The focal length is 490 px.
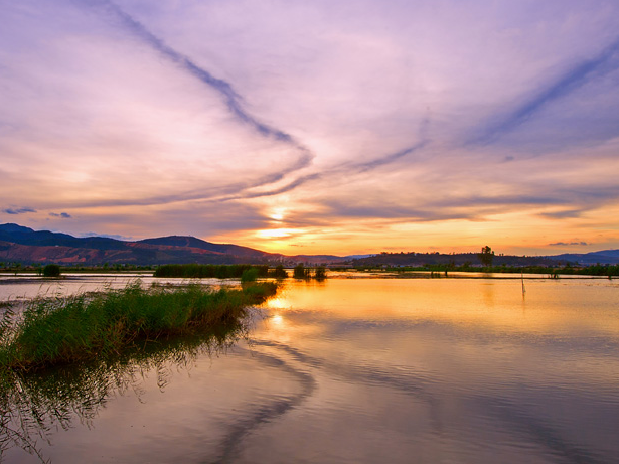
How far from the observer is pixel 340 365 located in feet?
51.6

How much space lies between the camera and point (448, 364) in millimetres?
16134

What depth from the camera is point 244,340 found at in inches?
803

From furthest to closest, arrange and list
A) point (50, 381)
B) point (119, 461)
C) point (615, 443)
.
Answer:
1. point (50, 381)
2. point (615, 443)
3. point (119, 461)

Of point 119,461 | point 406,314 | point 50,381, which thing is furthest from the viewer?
point 406,314

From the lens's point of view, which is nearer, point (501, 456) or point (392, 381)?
point (501, 456)

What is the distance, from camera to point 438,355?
17.5 m

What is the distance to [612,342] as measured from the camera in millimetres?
20880

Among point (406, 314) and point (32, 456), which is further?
point (406, 314)

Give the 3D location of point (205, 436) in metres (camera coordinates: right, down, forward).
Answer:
(-2.00, 3.89, 9.22)

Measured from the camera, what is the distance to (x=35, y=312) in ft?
54.5

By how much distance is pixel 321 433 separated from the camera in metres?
9.62

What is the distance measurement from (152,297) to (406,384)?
13.3 meters

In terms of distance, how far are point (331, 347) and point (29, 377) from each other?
34.1 ft

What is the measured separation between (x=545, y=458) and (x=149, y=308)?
15750 millimetres

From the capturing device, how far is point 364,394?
12.5m

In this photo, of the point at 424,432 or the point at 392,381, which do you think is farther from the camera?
the point at 392,381

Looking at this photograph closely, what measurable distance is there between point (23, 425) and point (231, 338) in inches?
463

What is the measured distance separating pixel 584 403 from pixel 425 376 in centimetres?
373

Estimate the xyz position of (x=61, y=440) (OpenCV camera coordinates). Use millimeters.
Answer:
(-4588, 3866, 8650)

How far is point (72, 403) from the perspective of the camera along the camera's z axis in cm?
1089

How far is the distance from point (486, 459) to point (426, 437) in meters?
1.18

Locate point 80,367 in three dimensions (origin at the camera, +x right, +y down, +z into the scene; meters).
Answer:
(-7.10, 4.22, 14.41)
